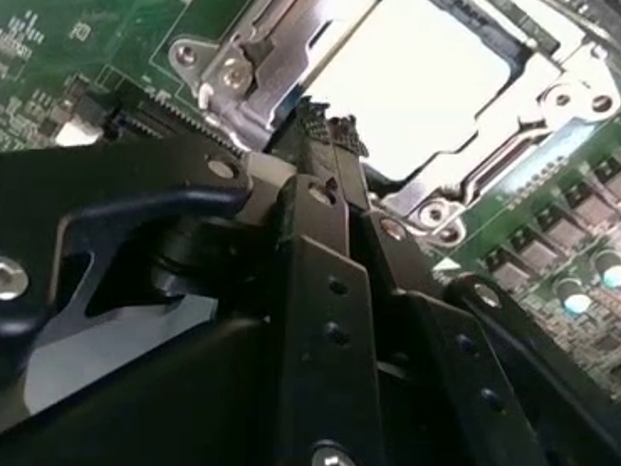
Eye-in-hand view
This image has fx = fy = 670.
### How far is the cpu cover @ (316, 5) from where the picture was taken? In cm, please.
It's 15.4 centimetres away.

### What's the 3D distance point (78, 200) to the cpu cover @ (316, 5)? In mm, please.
Around 90 millimetres, point to point.

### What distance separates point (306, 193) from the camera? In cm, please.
12.0 centimetres from the camera.

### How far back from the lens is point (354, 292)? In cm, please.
About 9.5 centimetres.

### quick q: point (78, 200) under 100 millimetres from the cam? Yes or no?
yes

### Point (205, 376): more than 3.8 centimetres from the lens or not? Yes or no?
yes

